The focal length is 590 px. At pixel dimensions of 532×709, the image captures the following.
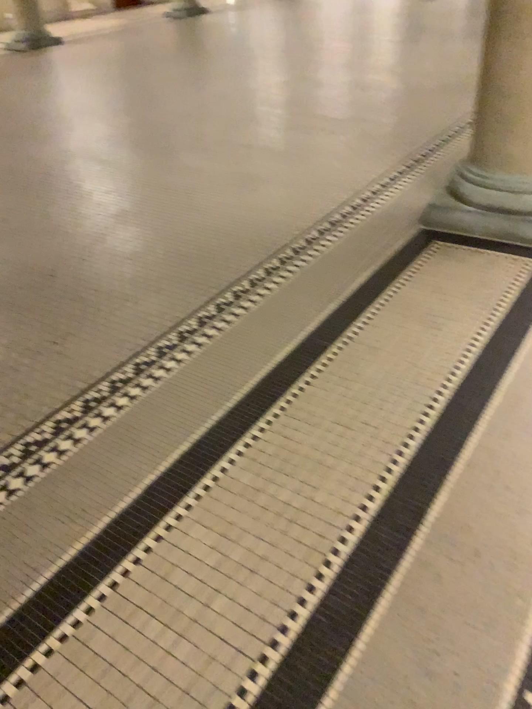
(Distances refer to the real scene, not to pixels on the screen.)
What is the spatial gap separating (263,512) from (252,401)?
473mm

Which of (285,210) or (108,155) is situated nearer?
(285,210)

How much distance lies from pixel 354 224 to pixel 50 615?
7.89 feet

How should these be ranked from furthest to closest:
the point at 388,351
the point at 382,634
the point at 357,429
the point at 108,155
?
the point at 108,155 → the point at 388,351 → the point at 357,429 → the point at 382,634

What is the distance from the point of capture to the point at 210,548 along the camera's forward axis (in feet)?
4.99

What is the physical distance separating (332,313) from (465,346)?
543mm

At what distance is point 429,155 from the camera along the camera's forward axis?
12.9 feet

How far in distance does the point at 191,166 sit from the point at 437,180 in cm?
171

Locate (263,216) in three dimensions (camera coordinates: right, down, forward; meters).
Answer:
(-0.01, -0.75, 3.35)

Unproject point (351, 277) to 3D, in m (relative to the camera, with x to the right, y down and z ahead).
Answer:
(0.40, -0.32, 2.67)

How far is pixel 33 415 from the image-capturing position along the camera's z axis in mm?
2000

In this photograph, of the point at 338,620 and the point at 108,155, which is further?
the point at 108,155

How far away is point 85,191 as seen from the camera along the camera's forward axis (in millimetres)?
3891

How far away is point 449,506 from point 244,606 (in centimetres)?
60

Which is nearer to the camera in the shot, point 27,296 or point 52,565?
point 52,565

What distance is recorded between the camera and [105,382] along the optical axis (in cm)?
214

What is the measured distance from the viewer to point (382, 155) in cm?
410

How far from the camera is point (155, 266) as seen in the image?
9.57 ft

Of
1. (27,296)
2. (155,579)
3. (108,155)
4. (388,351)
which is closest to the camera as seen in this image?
(155,579)

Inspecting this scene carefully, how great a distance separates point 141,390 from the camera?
6.87ft

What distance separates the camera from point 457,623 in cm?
130

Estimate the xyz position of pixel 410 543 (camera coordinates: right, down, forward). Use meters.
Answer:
(0.37, 0.49, 1.48)

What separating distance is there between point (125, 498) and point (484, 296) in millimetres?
1664
